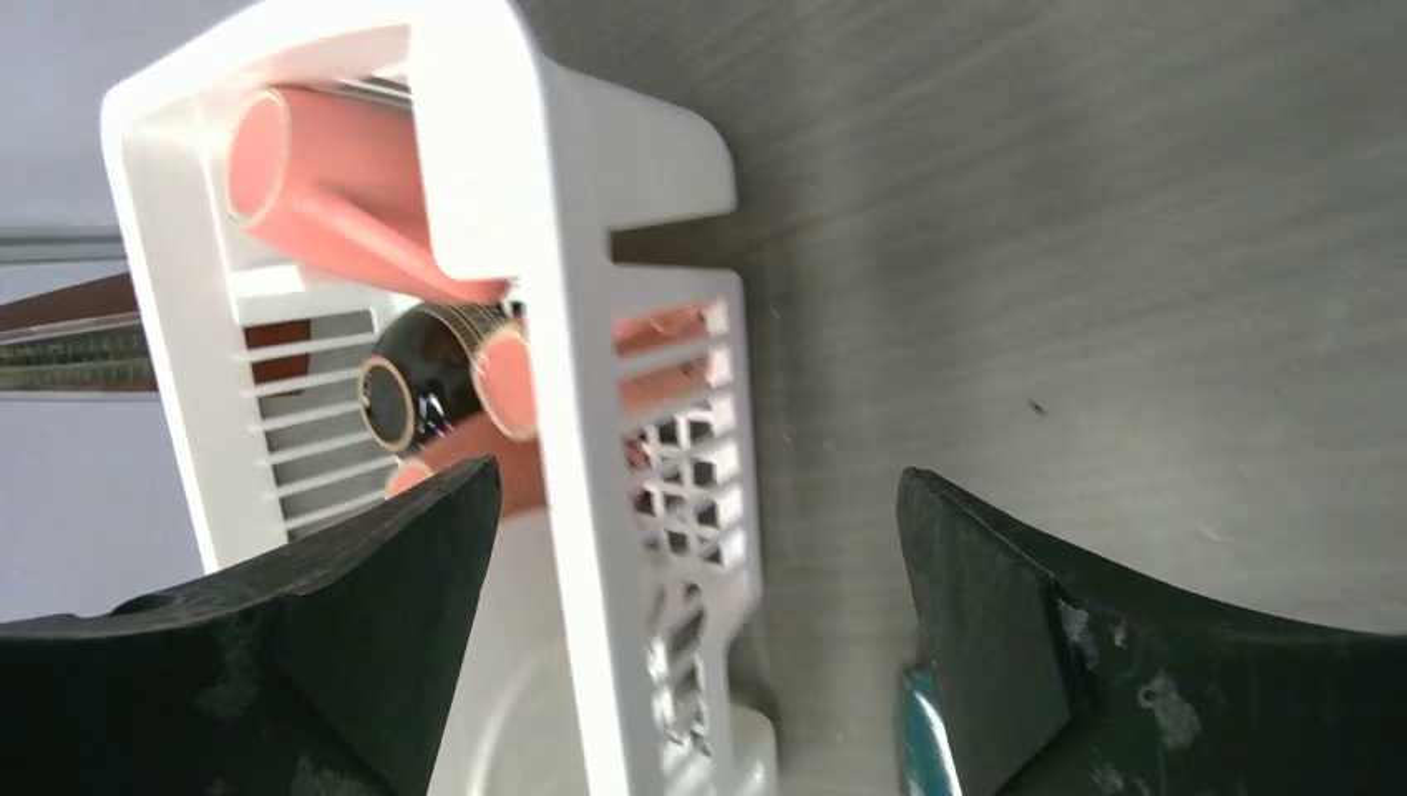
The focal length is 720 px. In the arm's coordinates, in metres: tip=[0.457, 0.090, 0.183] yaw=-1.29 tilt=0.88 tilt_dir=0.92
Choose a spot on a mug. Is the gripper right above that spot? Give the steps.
Mug: at (324, 191)
Spot straight below the gripper: (948, 372)
Error right in the image ≈ -0.204 m
Error up in the image ≈ 0.069 m
Image right, in the arm's axes = (cos(yaw), sin(yaw)) = (cos(-1.29), sin(-1.29)) = (0.277, -0.961)
Image up, in the arm's axes = (-sin(yaw), cos(yaw)) = (0.961, 0.277)
Move = error right × image right + error up × image up = -0.204 × (0.277, -0.961) + 0.069 × (0.961, 0.277) = (0.010, 0.215) m
New position = tip + move = (0.457, 0.090) + (0.010, 0.215) = (0.467, 0.305) m
Length of the move = √(0.010² + 0.215²) = 0.215 m
Lined up (within 0.02 m)? 0.215 ≥ 0.02, so no
